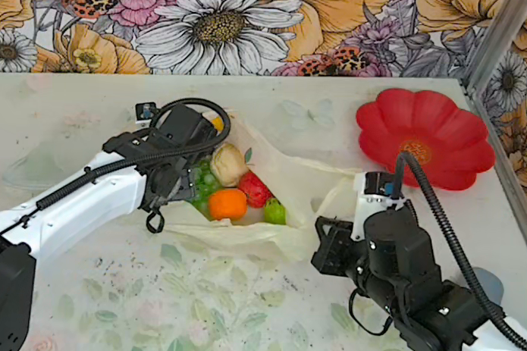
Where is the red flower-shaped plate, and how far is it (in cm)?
(447, 143), 113.7 cm
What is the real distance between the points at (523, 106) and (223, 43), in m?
0.601
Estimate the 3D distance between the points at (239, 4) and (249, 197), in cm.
38.8
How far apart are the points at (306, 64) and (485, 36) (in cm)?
36.6
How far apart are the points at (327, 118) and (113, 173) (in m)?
0.689
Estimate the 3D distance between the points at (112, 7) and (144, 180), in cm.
58.9
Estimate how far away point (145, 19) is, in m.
1.157
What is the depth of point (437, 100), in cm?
115.4
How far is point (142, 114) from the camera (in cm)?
84.1
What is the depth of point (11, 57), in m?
1.233
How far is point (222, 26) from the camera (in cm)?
117.7
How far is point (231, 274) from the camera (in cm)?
95.6
